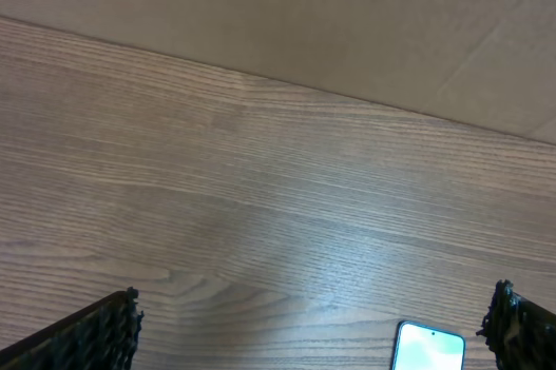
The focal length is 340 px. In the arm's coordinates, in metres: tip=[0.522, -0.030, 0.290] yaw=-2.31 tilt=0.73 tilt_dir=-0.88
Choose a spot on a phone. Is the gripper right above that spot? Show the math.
Phone: pixel (429, 348)
Spot straight below the gripper: (268, 289)
Error right in the picture ≈ 0.178 m
Error up in the picture ≈ -0.061 m
Picture right, in the arm's axes = (cos(yaw), sin(yaw)) = (cos(-2.31), sin(-2.31)) = (-0.674, -0.739)
Picture up, in the arm's axes = (-sin(yaw), cos(yaw)) = (0.739, -0.674)
Move = error right × picture right + error up × picture up = 0.178 × (-0.674, -0.739) + (-0.061) × (0.739, -0.674) = (-0.165, -0.090) m
Target = tip + move = (0.522, -0.030) + (-0.165, -0.090) = (0.357, -0.120) m
Length of the move = √((-0.165)² + (-0.090)²) = 0.188 m
Lined up (within 0.02 m)? 0.188 ≥ 0.02, so no
